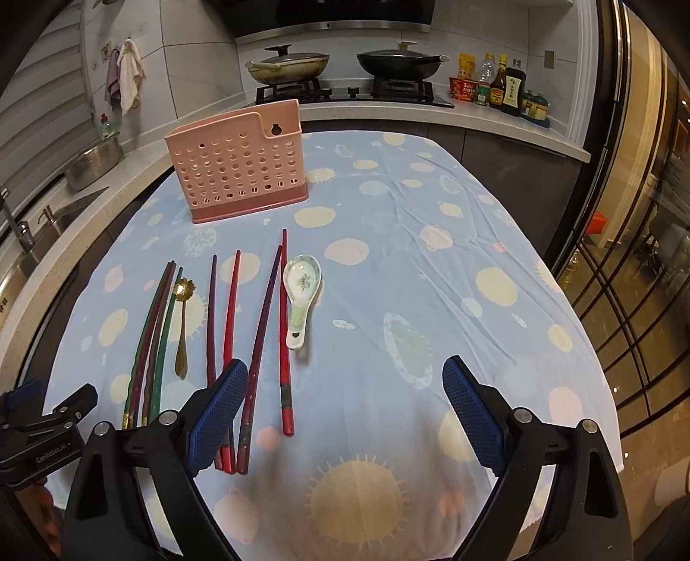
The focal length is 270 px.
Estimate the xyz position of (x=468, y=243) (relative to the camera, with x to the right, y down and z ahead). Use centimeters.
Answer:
(15.1, -5.8, 30.4)

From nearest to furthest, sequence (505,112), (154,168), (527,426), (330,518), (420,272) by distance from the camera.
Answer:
(527,426) → (330,518) → (420,272) → (154,168) → (505,112)

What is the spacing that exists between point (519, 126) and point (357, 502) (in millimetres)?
993

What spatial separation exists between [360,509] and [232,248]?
303 millimetres

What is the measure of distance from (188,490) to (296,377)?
161mm

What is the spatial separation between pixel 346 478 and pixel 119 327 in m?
0.292

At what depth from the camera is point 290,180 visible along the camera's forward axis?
350mm

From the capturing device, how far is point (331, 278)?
0.269 meters

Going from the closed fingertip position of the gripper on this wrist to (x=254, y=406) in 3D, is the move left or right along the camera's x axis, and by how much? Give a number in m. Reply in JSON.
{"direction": "left", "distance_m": 0.072}

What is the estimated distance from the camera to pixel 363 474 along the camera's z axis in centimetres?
14.9

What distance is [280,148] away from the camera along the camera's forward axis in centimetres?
30.9

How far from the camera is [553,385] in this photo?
176 mm

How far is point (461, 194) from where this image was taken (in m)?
0.388

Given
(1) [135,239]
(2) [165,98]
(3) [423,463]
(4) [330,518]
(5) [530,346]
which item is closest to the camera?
(4) [330,518]

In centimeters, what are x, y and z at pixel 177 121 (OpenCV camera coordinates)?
(-58.2, -57.6, 64.2)

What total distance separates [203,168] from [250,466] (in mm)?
347

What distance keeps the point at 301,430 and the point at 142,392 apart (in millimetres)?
159

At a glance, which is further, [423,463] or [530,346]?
[530,346]

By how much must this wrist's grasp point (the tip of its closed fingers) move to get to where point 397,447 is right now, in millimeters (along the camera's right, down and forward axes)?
(34, 73, 31)

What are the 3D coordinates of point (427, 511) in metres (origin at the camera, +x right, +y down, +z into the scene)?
(0.054, 0.147, 0.126)

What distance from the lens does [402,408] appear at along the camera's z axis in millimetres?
180

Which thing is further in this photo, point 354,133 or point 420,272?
point 354,133

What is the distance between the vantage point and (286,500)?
13.5cm

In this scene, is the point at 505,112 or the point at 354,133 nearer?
the point at 354,133

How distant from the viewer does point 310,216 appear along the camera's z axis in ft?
1.125

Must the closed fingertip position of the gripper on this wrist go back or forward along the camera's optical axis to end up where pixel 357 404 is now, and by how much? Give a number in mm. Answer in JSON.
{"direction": "forward", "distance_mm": 55}

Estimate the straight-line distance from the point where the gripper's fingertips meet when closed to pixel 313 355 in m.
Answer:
0.090
